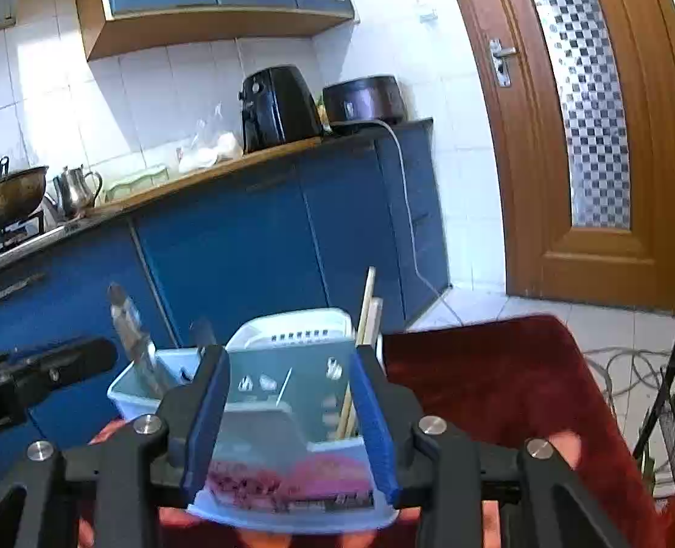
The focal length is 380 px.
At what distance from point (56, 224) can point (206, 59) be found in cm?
85.0

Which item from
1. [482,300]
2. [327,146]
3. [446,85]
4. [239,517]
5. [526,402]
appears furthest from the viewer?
[482,300]

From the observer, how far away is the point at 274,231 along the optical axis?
946 millimetres

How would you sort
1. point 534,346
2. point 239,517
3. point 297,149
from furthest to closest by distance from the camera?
point 297,149
point 534,346
point 239,517

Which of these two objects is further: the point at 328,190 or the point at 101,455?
the point at 328,190

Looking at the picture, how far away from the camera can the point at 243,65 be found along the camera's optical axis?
1.35 meters

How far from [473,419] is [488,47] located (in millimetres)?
1329

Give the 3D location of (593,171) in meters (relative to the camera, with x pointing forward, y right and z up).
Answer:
(1.093, 0.949, 0.353)

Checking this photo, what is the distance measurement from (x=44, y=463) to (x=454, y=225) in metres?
1.68

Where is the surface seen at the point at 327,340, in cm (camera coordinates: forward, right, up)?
(24.4, -0.6, -4.4)

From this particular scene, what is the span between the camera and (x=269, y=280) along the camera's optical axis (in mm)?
952

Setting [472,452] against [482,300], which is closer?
[472,452]

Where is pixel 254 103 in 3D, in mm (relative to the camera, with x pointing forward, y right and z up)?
(1134, -267, 573)

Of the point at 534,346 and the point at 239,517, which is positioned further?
the point at 534,346

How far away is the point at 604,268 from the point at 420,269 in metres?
0.78

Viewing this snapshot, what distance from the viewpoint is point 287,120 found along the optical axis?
1142mm

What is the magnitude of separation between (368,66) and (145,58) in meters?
0.97

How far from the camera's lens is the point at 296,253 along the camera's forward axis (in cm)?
101.1

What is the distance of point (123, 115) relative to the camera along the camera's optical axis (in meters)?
1.03

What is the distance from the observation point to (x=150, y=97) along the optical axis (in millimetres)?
1090

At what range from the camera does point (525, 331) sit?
41.8 centimetres

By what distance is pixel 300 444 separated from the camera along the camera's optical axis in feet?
0.65

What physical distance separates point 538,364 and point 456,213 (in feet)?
4.27
